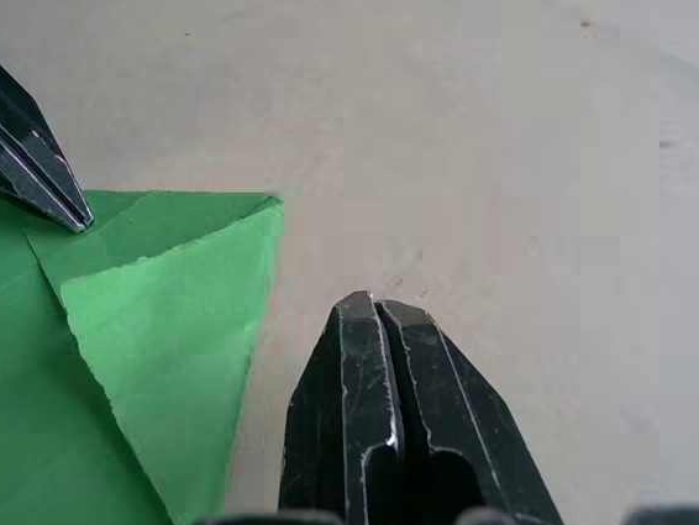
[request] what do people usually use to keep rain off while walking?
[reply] An umbrella or raincoat
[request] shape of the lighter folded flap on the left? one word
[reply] Triangular
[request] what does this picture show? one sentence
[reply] A close-up of dark gripper tips over a light surface, with folded green sheet material on the left.
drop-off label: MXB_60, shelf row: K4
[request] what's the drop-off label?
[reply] The drop-off label is MXB_60.
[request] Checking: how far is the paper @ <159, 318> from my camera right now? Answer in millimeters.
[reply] 120
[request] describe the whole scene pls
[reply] A piece of green paper with a folded-over flap lies on a pale, slightly marked surface at the left. Black, scuffed gripper fingers point in from the bottom, and another dark pointed tip reaches over the paper from the left edge.
